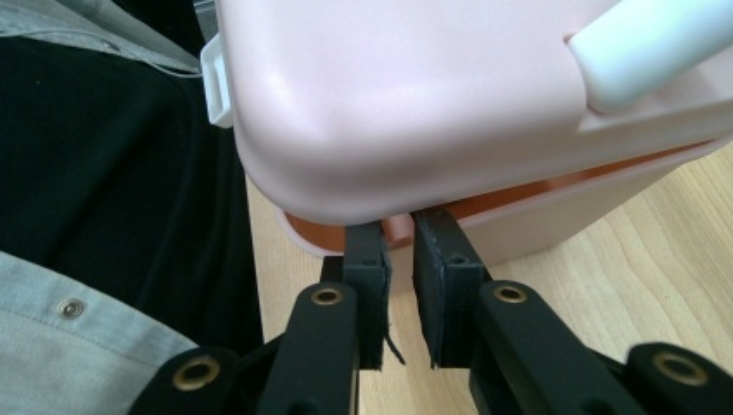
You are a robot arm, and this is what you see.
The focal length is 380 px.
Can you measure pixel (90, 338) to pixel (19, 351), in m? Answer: Approx. 0.028 metres
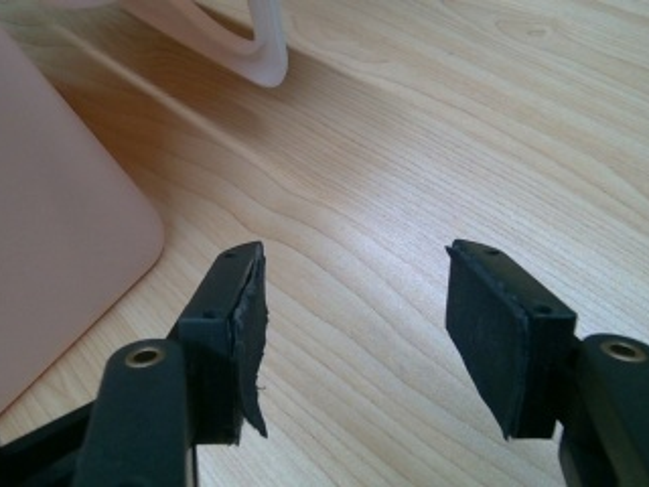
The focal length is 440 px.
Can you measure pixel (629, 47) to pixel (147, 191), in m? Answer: Approx. 0.266 metres
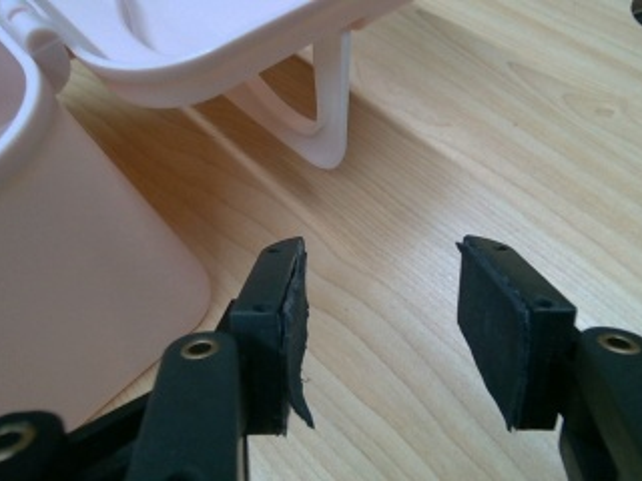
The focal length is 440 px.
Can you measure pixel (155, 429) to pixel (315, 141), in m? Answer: Approx. 0.187 metres
